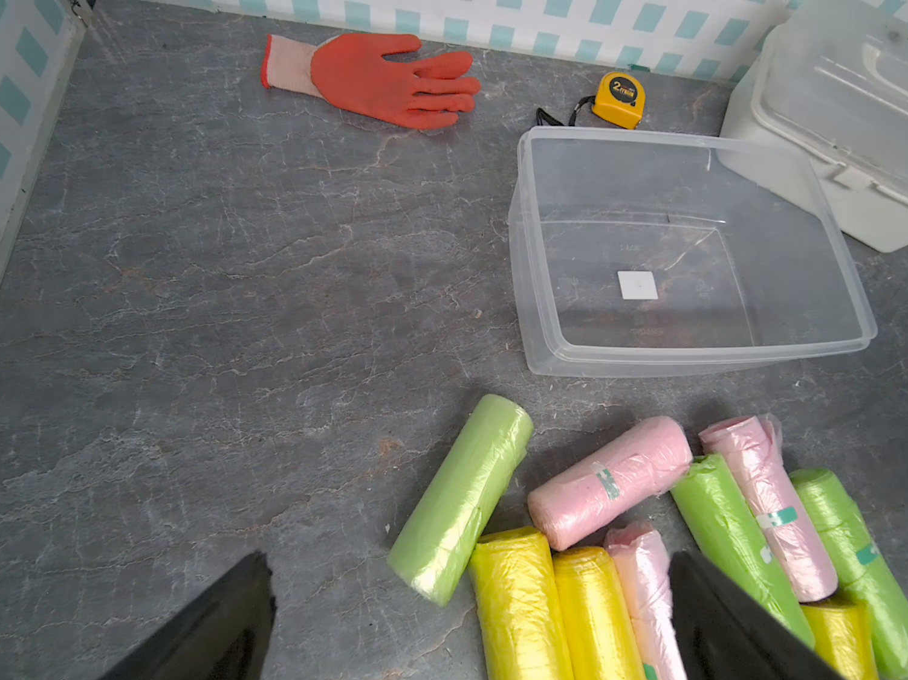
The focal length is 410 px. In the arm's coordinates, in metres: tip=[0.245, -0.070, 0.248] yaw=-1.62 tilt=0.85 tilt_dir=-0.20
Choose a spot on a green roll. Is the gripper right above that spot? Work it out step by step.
Green roll: at (433, 547)
Where the gripper would land: (417, 539)
Error right in the image: about 0.010 m
Error up in the image: about -0.005 m
Image right, in the arm's axes = (cos(yaw), sin(yaw)) = (cos(-1.62), sin(-1.62)) = (-0.049, -0.999)
Image up, in the arm's axes = (-sin(yaw), cos(yaw)) = (0.999, -0.049)
Move = error right * image right + error up * image up = 0.010 * (-0.049, -0.999) + (-0.005) * (0.999, -0.049) = (-0.005, -0.010) m
New position = tip + move = (0.245, -0.070) + (-0.005, -0.010) = (0.240, -0.080) m
Distance to move = sqrt((-0.005)^2 + (-0.010)^2) = 0.011 m
Lined up (within 0.02 m)? 0.011 < 0.02, so yes
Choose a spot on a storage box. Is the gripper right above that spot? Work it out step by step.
Storage box: at (675, 273)
Where the gripper would land: (417, 539)
Error right in the image: about 0.271 m
Error up in the image: about 0.245 m
Image right, in the arm's axes = (cos(yaw), sin(yaw)) = (cos(-1.62), sin(-1.62)) = (-0.049, -0.999)
Image up, in the arm's axes = (-sin(yaw), cos(yaw)) = (0.999, -0.049)
Move = error right * image right + error up * image up = 0.271 * (-0.049, -0.999) + 0.245 * (0.999, -0.049) = (0.231, -0.283) m
New position = tip + move = (0.245, -0.070) + (0.231, -0.283) = (0.476, -0.353) m
Distance to move = sqrt(0.231^2 + (-0.283)^2) = 0.365 m
Lined up (within 0.02 m)? 0.365 >= 0.02, so no
